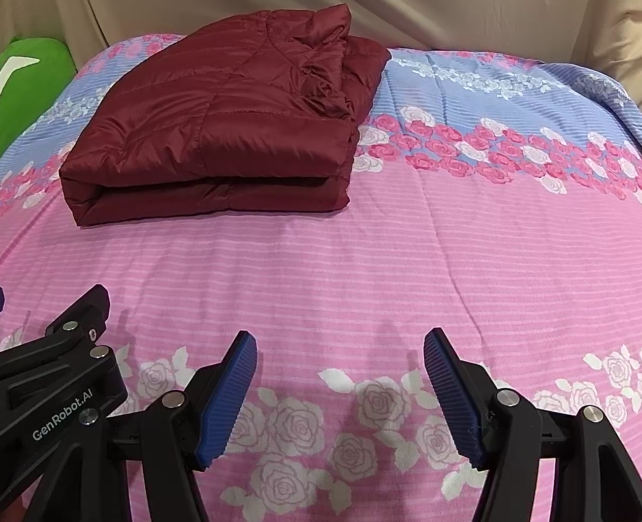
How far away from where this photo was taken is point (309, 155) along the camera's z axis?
0.154m

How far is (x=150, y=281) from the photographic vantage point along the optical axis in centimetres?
15.4

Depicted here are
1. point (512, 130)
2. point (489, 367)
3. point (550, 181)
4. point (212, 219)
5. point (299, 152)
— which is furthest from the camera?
point (512, 130)

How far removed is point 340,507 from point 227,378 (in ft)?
0.216

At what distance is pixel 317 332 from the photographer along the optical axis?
0.458 ft

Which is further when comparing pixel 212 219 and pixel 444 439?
pixel 212 219

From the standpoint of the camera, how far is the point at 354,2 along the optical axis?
394 millimetres

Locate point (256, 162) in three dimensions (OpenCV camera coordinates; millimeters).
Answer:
(-34, -51, 157)

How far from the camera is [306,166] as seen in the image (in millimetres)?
159

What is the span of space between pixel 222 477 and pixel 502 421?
103 mm

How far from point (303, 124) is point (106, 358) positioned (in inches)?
5.80

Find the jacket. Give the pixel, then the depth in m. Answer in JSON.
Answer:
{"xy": [218, 130], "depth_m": 0.149}

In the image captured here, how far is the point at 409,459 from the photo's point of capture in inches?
4.07

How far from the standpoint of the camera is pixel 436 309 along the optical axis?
0.486 ft

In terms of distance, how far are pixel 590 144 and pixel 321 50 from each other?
38.6 centimetres

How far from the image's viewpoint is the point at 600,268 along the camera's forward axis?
0.170m

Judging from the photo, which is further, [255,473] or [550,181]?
[550,181]

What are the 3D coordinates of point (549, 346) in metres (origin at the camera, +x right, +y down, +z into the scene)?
(0.122, 0.047, 0.132)
